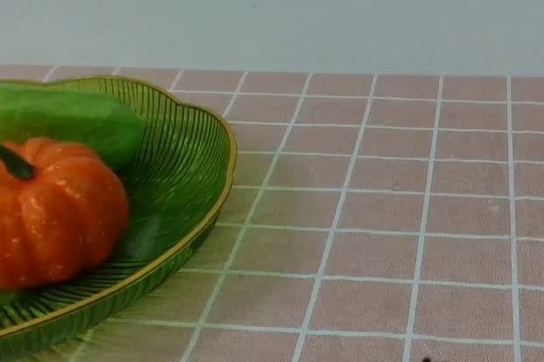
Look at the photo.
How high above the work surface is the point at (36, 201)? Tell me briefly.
Its height is 2.3 inches.

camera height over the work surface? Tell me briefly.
The camera is at 9.8 inches.

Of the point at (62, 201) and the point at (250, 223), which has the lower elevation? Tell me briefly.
It's the point at (250, 223).

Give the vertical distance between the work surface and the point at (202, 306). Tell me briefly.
Its height is 0.0 inches.

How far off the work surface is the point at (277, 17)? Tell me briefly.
Its height is 1.7 inches.

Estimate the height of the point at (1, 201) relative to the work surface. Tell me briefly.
Its height is 2.4 inches.

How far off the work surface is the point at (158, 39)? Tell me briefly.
Its height is 1.0 inches.

